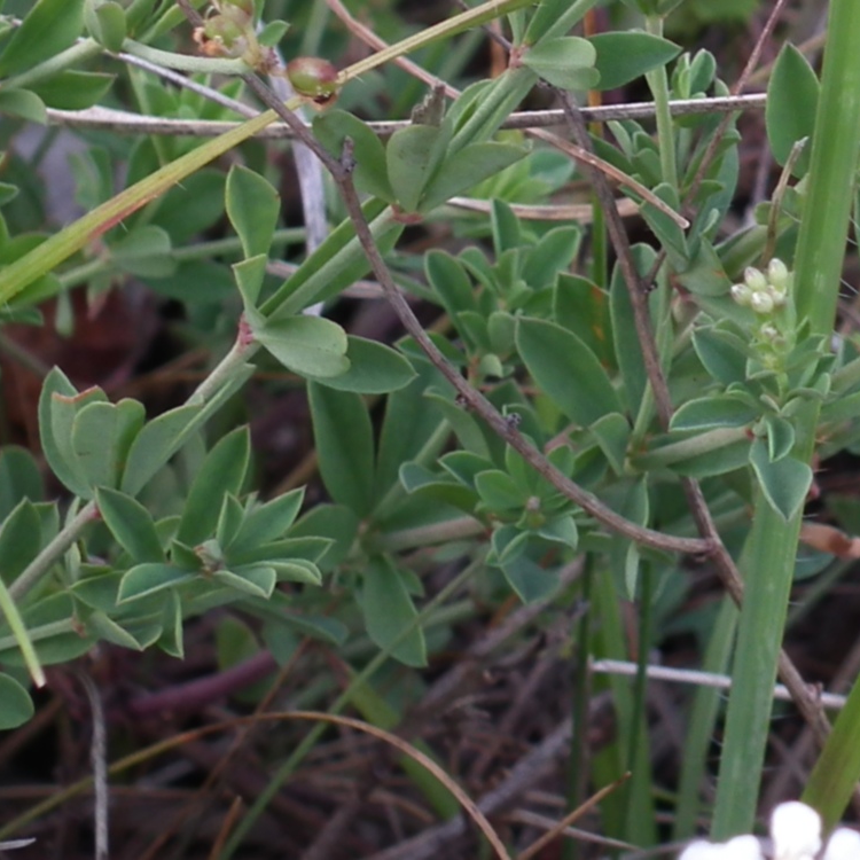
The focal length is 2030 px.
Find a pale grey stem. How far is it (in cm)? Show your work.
Pixel: (385, 130)
Endpoints: (53, 118), (764, 101)
Apparent size = √((764 − 53)² + (118 − 101)²) = 711 px
Real size ≈ 10.1 cm
Distance from the camera = focal length × real size ÷ apparent size = 2030 × 10.1 ÷ 711 = 28.8 cm
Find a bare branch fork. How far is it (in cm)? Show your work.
Pixel: (448, 369)
Endpoints: (249, 77), (679, 552)
Apparent size = √((679 − 249)² + (552 − 77)²) = 641 px
Real size ≈ 8.0 cm
Distance from the camera = focal length × real size ÷ apparent size = 2030 × 8.0 ÷ 641 = 25.3 cm
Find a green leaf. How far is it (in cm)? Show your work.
Pixel: (344, 446)
Endpoints: (328, 388), (361, 517)
Apparent size = √((361 − 328)² + (517 − 388)²) = 133 px
Real size ≈ 2.0 cm
Distance from the camera = focal length × real size ÷ apparent size = 2030 × 2.0 ÷ 133 = 30.5 cm
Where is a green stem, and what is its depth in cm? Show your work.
Pixel: (755, 666)
Endpoints: (731, 835), (765, 498)
Apparent size = √((765 − 731)² + (835 − 498)²) = 339 px
Real size ≈ 4.1 cm
Distance from the camera = focal length × real size ÷ apparent size = 2030 × 4.1 ÷ 339 = 24.6 cm
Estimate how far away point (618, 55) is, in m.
0.245
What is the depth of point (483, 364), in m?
0.289
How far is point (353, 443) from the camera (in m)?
0.299
